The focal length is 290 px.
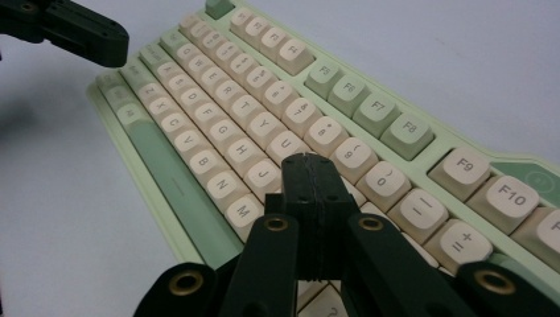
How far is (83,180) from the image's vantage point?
19.8 centimetres

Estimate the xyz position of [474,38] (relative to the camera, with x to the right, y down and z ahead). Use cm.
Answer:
(14.3, -8.7, 20.8)

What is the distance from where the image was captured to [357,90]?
0.15 meters

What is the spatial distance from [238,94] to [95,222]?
0.12 metres

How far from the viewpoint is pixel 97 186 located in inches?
7.59

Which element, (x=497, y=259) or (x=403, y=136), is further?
(x=403, y=136)

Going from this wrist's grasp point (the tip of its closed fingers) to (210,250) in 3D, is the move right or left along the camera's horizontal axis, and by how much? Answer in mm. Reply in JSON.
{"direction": "left", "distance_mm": 40}

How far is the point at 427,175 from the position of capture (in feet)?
0.43

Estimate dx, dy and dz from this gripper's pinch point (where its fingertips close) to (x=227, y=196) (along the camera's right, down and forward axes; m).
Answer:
(-0.034, 0.012, 0.028)

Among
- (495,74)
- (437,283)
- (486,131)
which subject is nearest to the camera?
(437,283)

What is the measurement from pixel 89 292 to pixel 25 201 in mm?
93

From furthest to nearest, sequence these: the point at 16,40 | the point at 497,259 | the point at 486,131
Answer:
the point at 16,40 > the point at 486,131 > the point at 497,259

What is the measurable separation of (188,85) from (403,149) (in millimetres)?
137

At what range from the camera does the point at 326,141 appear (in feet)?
0.47

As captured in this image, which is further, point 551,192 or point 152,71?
point 152,71

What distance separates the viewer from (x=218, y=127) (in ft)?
0.54

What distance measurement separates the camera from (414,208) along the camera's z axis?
117 millimetres

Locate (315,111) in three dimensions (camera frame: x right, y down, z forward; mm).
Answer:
(19, -25, 152)

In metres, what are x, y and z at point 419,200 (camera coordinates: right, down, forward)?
(0.058, 0.017, 0.118)

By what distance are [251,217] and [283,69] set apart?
99mm

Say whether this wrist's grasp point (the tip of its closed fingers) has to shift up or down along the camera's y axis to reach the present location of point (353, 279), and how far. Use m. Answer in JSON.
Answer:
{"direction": "down", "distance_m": 0.021}

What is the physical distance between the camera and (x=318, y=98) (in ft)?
0.54

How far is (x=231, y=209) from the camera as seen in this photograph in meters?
0.14

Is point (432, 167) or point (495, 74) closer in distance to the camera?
point (432, 167)

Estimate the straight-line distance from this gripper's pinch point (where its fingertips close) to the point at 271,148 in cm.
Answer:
4.2

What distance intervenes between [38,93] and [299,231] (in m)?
0.31

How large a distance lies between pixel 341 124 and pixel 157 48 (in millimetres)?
157
